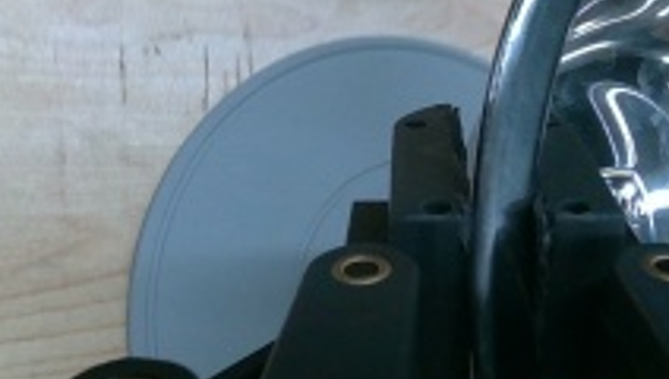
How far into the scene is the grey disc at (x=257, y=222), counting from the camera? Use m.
0.181 m.
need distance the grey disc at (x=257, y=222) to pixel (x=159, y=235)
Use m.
0.024 m.
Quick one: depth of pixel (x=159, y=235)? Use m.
0.172 m.
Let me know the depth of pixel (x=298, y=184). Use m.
0.188 m.
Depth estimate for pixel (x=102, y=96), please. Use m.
0.180 m.
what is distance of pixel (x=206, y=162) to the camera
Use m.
0.180 m.
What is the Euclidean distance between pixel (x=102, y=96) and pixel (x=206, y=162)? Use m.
0.030 m.
